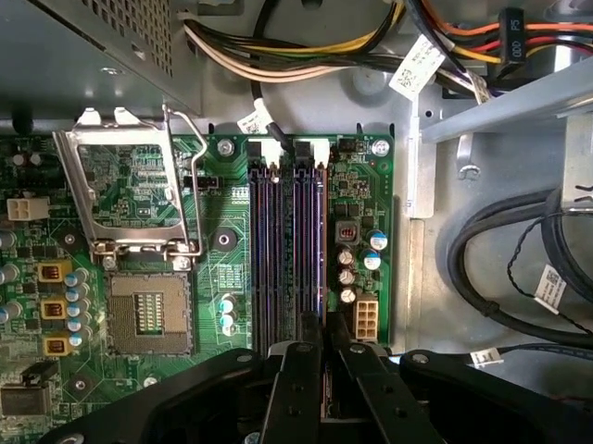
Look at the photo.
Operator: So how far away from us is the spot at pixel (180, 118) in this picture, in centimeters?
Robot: About 17.2 centimeters
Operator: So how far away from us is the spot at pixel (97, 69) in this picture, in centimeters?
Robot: About 10.0 centimeters
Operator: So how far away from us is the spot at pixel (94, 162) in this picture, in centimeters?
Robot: About 16.6 centimeters
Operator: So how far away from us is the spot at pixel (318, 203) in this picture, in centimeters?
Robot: About 16.2 centimeters
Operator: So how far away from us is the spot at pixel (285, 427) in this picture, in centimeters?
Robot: About 7.5 centimeters
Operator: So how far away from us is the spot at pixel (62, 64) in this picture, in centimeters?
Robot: About 9.6 centimeters
